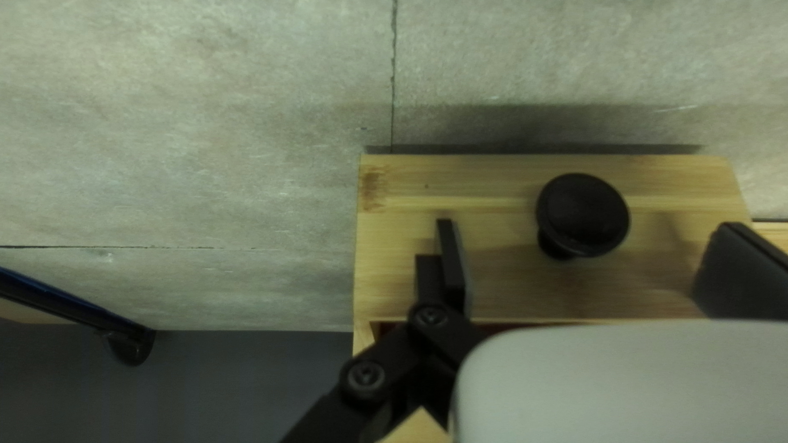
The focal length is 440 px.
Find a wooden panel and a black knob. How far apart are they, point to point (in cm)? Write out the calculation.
Wooden panel: pixel (492, 192), depth: about 17.4 cm
Black knob: pixel (581, 214), depth: about 15.8 cm
Difference in the image plane: about 3.0 cm
Depth difference = 17.4 - 15.8 = 1.6 cm
Total distance = sqrt(difference in the image plane^2 + depth difference^2) = sqrt(3.0^2 + 1.6^2) = 3.4 cm
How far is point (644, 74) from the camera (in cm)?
15.5
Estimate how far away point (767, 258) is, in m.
0.123
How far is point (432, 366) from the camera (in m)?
0.102
